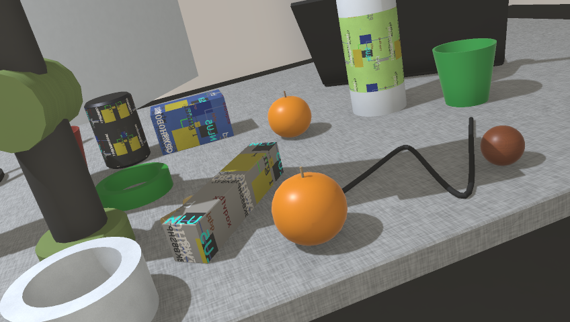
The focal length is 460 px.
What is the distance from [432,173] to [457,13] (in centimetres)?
38.9

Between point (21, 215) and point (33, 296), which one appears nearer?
point (33, 296)

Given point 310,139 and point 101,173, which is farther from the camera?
point 101,173

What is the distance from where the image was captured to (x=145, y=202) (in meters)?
0.580

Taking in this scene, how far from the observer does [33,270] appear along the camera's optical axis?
1.251 feet

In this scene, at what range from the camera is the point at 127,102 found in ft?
2.344

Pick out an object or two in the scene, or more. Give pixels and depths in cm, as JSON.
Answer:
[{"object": "box", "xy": [191, 121], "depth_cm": 74.7}, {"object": "cup", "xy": [466, 70], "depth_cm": 64.5}]

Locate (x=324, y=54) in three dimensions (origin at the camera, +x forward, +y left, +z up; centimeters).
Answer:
(87.8, -7.7, 20.5)

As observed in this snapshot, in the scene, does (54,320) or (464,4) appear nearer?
(54,320)

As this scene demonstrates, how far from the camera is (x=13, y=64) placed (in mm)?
386

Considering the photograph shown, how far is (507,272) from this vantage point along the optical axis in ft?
4.399

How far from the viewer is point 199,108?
0.743 m

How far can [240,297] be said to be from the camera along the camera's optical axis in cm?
37.0

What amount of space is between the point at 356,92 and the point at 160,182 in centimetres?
33.3

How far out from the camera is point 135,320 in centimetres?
34.9

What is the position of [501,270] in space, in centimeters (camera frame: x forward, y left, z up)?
(135.4, -64.3, -32.4)

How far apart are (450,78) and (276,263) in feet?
1.367

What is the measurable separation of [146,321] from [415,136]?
410 millimetres
